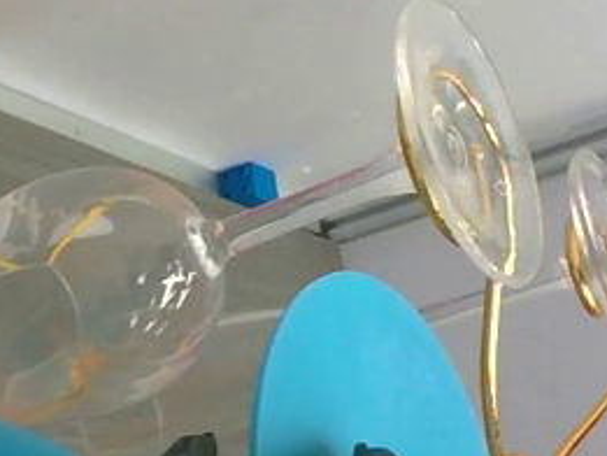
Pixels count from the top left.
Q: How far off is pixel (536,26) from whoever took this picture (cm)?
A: I'd estimate 69.9 centimeters.
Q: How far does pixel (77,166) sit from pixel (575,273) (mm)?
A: Around 424 millimeters.
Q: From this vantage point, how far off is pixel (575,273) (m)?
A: Depth: 0.307 meters.
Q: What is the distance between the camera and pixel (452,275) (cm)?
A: Around 94.7 centimeters.
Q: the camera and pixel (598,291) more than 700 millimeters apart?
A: no
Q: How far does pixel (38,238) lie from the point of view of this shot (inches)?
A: I'd estimate 10.4 inches.
